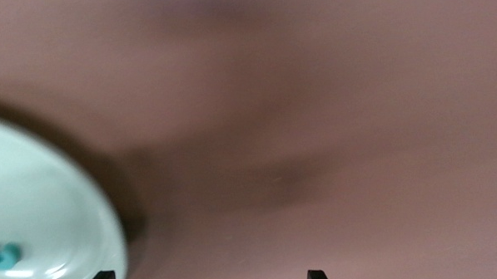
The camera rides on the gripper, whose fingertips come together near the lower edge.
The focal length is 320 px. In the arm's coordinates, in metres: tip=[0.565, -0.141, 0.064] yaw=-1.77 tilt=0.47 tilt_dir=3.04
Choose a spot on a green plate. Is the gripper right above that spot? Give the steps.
Green plate: at (31, 227)
Going straight down, the gripper lands at: (212, 190)
Gap right in the image: about -0.130 m
Gap up in the image: about -0.020 m
Image right, in the arm's axes = (cos(yaw), sin(yaw)) = (cos(-1.77), sin(-1.77)) = (-0.198, -0.980)
Image up, in the arm's axes = (-sin(yaw), cos(yaw)) = (0.980, -0.198)
Move = gap right * image right + gap up * image up = -0.130 * (-0.198, -0.980) + (-0.020) * (0.980, -0.198) = (0.006, 0.131) m
New position = tip + move = (0.565, -0.141) + (0.006, 0.131) = (0.571, -0.010) m
Distance to move = sqrt(0.006^2 + 0.131^2) = 0.131 m
Lined up (within 0.02 m)? 0.131 >= 0.02, so no
